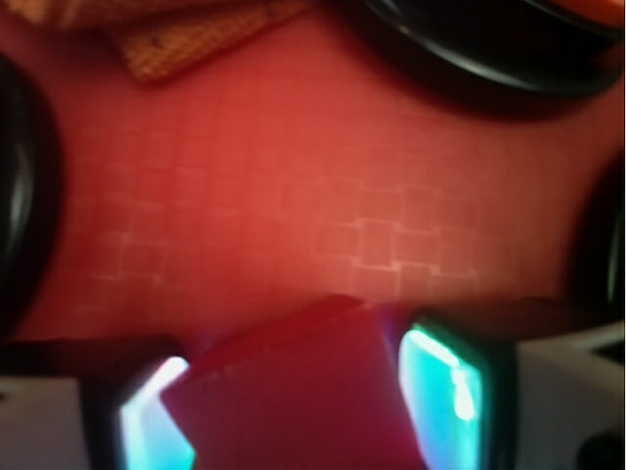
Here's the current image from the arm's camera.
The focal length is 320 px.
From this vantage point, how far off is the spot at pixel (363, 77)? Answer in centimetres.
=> 7.0
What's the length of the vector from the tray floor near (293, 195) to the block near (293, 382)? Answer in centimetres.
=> 3.7
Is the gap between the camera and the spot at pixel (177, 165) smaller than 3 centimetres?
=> No.
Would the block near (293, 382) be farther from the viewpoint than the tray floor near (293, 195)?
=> No.
